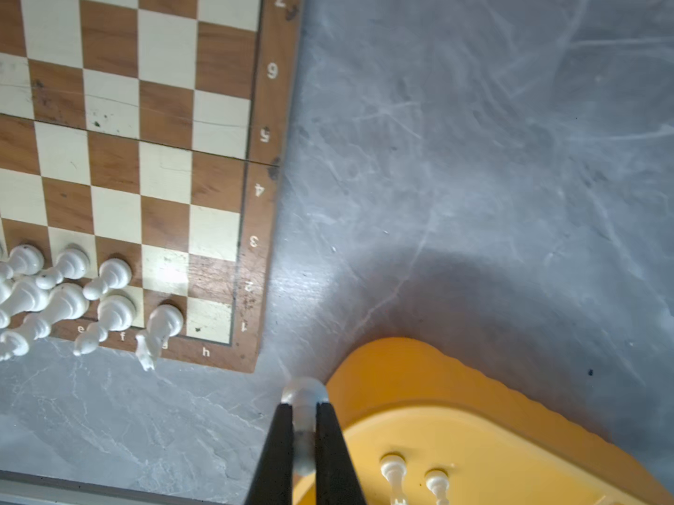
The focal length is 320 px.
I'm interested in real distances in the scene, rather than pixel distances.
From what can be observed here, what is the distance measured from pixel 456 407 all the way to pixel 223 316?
123 mm

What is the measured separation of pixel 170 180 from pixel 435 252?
145 millimetres

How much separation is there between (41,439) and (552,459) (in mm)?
337

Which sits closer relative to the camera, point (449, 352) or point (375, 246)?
point (375, 246)

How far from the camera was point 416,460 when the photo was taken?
237mm

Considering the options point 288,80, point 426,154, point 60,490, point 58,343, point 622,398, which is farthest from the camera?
point 60,490

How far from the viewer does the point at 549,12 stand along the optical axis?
0.476ft

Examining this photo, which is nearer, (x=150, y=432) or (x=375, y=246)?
(x=375, y=246)

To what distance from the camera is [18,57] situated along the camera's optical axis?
0.408 feet

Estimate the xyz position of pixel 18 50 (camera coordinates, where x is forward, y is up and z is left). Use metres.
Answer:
(0.124, 0.085, 0.142)

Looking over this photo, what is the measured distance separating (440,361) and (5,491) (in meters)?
0.382

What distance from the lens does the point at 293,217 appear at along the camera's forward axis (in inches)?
6.81

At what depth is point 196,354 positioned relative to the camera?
18.7 centimetres

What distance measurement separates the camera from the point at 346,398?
6.40 inches

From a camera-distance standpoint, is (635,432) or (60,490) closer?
(635,432)

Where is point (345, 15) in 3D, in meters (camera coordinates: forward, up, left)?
(0.140, 0.100, -0.004)

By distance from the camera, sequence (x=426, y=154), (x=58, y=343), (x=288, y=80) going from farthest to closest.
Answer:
1. (x=58, y=343)
2. (x=426, y=154)
3. (x=288, y=80)

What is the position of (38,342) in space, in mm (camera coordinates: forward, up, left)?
(199, -58, 205)

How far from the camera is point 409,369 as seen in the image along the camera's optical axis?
164mm

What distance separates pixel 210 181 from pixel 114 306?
0.288ft

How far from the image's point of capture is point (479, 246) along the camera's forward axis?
0.603ft

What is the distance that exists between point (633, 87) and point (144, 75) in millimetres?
223

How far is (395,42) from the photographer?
14.5 centimetres
